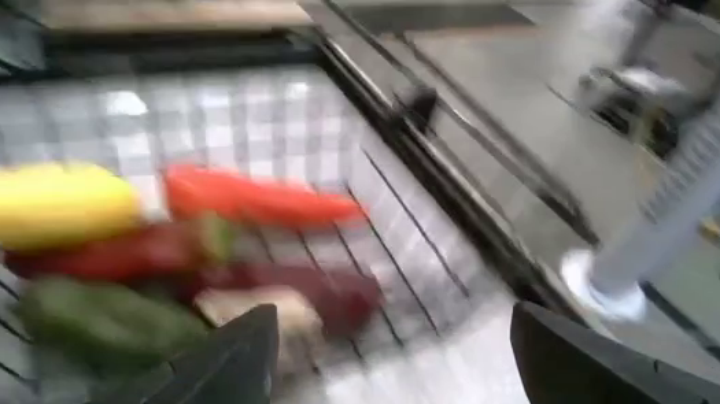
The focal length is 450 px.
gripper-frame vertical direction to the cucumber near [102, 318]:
Down.
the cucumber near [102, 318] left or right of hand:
Left.
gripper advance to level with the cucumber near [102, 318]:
0.101 metres.
